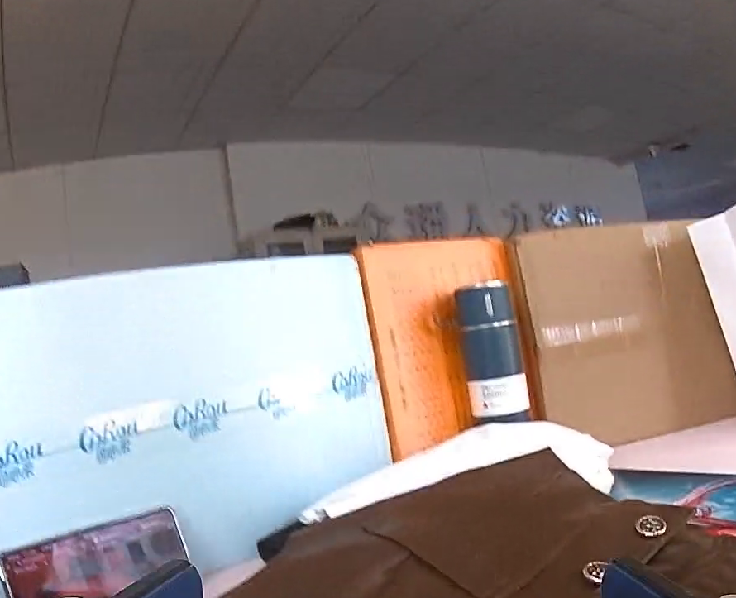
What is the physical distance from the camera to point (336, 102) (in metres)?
4.351

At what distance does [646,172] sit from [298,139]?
3.207 meters

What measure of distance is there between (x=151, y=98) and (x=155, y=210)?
802mm

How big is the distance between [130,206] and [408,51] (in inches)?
84.61

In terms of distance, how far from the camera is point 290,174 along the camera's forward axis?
4550 millimetres

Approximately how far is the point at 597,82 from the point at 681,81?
0.745 meters

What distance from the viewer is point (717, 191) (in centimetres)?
475.2

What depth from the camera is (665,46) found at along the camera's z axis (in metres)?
3.899

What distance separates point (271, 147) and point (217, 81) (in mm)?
788

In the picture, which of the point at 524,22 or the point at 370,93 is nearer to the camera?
the point at 524,22

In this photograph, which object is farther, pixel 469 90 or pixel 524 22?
pixel 469 90

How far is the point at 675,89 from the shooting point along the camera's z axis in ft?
14.530

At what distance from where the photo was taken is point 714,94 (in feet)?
14.692

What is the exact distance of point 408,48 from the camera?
12.745 ft

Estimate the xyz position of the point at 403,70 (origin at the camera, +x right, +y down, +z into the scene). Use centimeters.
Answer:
(22.8, -160.4, 410.2)

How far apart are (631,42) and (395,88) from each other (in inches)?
68.07

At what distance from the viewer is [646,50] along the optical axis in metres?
3.973

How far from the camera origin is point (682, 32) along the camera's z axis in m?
3.740

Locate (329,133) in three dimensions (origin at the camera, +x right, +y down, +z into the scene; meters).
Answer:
(-0.304, -1.294, 4.688)

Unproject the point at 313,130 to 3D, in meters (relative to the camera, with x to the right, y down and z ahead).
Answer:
(-0.425, -1.304, 4.616)
